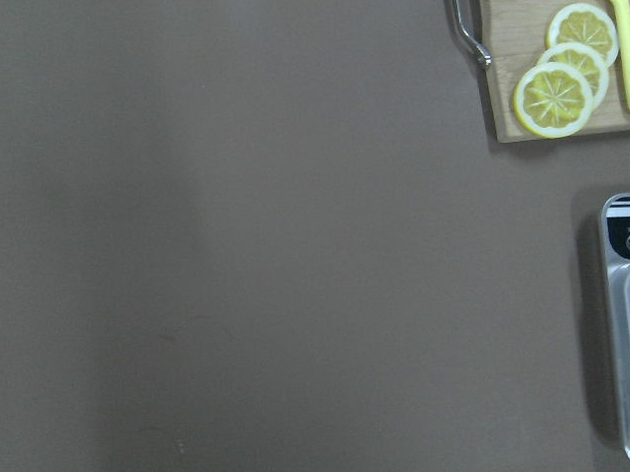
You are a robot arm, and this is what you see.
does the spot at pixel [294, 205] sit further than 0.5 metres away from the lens No
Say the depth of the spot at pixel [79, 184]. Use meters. 0.351 metres
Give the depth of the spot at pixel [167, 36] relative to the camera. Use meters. 0.364 metres
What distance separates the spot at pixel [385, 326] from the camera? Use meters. 0.352 metres
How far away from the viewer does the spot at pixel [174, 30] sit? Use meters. 0.365 metres
